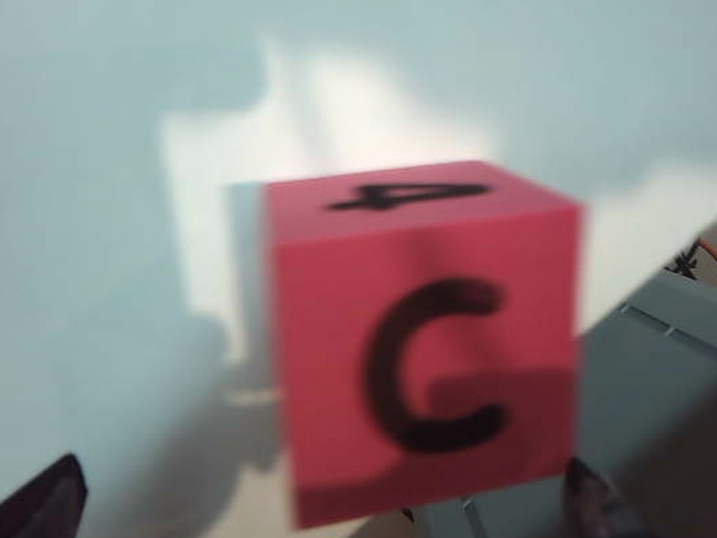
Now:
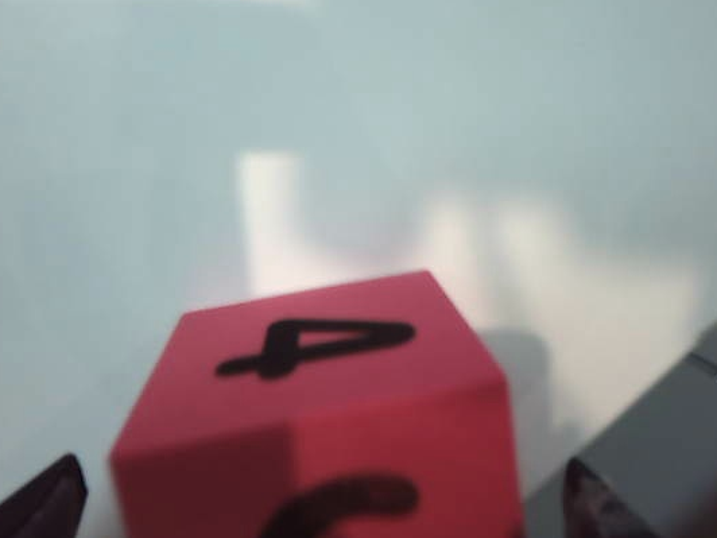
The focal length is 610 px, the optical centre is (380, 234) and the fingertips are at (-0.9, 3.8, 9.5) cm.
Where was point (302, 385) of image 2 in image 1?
[410, 212]
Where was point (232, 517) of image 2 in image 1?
[359, 302]
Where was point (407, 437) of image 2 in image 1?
[502, 247]
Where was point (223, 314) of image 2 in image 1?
[306, 183]
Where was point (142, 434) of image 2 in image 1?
[289, 236]
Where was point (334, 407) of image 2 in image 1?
[447, 221]
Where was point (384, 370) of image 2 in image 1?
[476, 204]
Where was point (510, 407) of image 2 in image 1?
[579, 231]
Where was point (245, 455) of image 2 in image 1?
[376, 252]
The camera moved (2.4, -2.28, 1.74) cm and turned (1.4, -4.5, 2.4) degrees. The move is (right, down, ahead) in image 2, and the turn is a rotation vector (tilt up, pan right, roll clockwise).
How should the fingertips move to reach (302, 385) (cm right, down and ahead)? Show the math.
In image 1: (410, 212)
Lens distortion: small
Corrected for the turn = (410, 212) rotated by (-1.4, 4.5, -2.4) degrees = (458, 225)
Parallax in y = 225 - 385 = -160 px
Pixels from centre = 225 - 234 = -9 px
Depth = (focal length * move down - pixels from centre * move ahead) / parallax = (610 * (-2.28) - (-9) * 1.74) / (-160) = (-1390.8 - (-15.66)) / (-160) = -1375.14 / (-160) = 8.6 cm
Right of the camera = (x - centre x) * depth / focal length = (302 - 380) * 8.6 / 610 = -1.1 cm
Down from the camera = (y - centre y) * depth / focal length = (385 - 234) * 8.6 / 610 = 2.1 cm
Offset = (right, down, depth) - fingertips = (-1.1, 2.1, 8.6) - (-0.9, 3.8, 9.5) = (-0.2, -1.7, -0.9) cm
If I closed now, would that point be between the fingertips? no
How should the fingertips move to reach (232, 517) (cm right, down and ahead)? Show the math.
In image 1: (359, 302)
Lens distortion: small
Corrected for the turn = (359, 302) rotated by (-1.4, 4.5, -2.4) degrees = (410, 317)
Parallax in y = 317 - 517 = -200 px
Pixels from centre = 317 - 234 = 83 px
Depth = (focal length * move down - pixels from centre * move ahead) / parallax = (610 * (-2.28) - 83 * 1.74) / (-200) = (-1390.8 - 144.42) / (-200) = -1535.22 / (-200) = 7.7 cm
Right of the camera = (x - centre x) * depth / focal length = (232 - 380) * 7.7 / 610 = -1.9 cm
Down from the camera = (y - centre y) * depth / focal length = (517 - 234) * 7.7 / 610 = 3.6 cm
Offset = (right, down, depth) - fingertips = (-1.9, 3.6, 7.7) - (-0.9, 3.8, 9.5) = (-1.0, -0.2, -1.8) cm
If I closed now, would that point be between the fingertips? maybe
